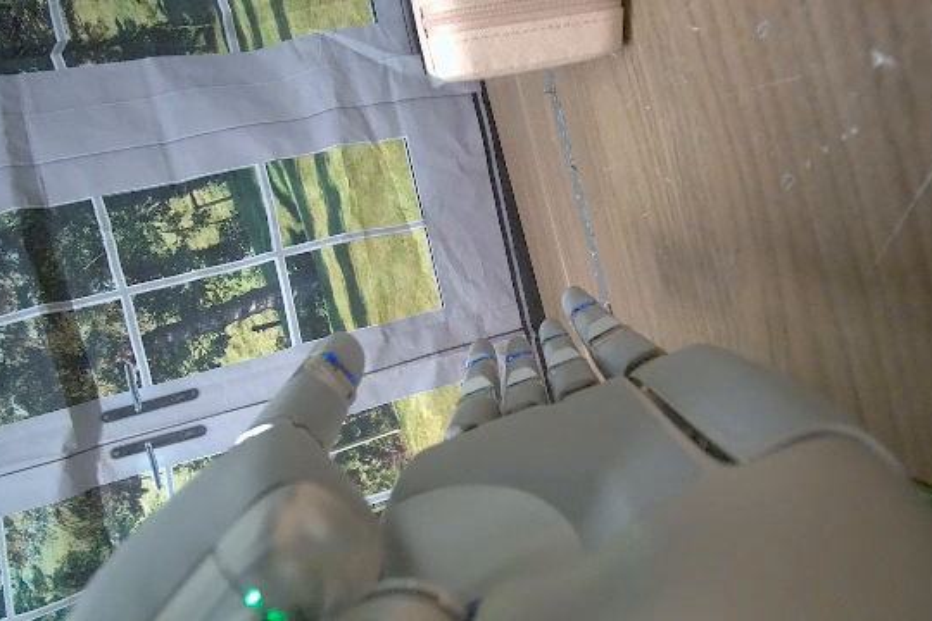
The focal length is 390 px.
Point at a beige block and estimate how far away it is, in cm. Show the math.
Pixel: (516, 37)
Edges: (420, 40), (623, 40)
Apparent size = 623 − 420 = 203 px
True size ≈ 10.0 cm
Distance = focal length × true size / apparent size = 390 × 10.0 / 203 = 19.2 cm
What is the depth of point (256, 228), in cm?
51.1
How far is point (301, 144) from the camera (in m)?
0.52
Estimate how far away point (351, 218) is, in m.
0.52
